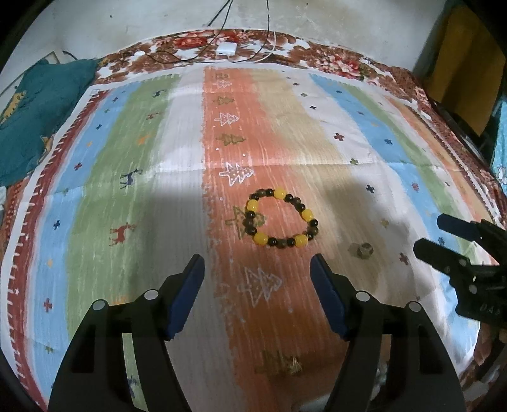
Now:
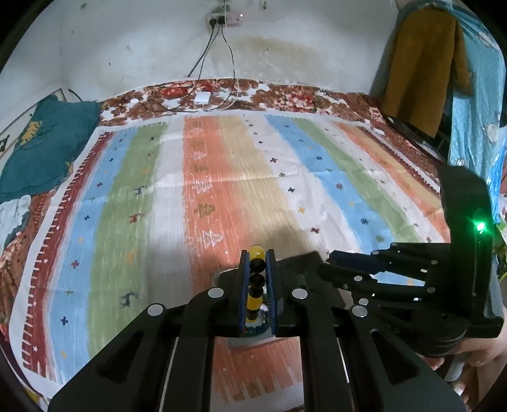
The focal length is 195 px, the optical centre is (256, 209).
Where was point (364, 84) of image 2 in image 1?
[407, 61]
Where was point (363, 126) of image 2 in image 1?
[411, 106]
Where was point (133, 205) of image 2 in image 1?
[119, 206]
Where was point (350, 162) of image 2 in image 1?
[416, 152]
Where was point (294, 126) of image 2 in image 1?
[346, 93]
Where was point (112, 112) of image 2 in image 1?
[112, 67]
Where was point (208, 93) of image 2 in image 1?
[234, 44]
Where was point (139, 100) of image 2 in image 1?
[146, 53]
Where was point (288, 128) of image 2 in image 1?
[341, 94]
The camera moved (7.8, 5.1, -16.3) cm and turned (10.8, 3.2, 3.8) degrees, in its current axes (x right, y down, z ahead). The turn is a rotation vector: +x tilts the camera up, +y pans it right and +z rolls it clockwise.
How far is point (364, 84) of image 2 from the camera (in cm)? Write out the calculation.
In image 1: (407, 61)
Lens distortion: too large to triangulate
Depth by eye: about 104.5 cm
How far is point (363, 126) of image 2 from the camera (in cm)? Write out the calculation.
In image 1: (411, 106)
Lens distortion: too large to triangulate
Depth by eye: about 90.3 cm
